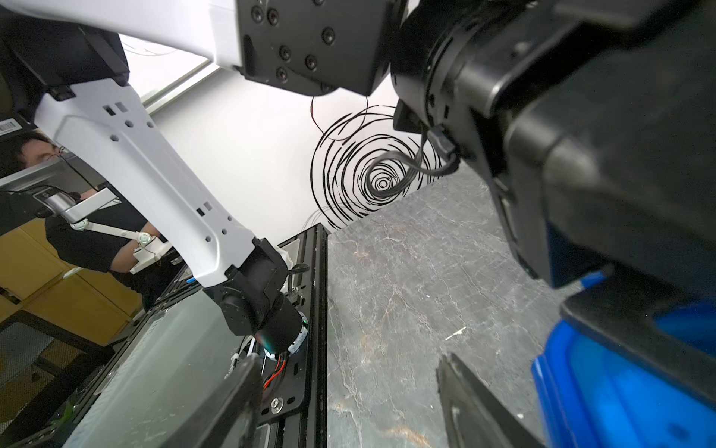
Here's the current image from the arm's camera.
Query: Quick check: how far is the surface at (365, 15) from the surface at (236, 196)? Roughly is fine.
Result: Around 0.57 m.
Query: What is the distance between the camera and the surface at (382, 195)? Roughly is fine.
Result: Around 0.62 m.
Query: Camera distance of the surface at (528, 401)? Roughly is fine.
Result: Around 0.20 m.
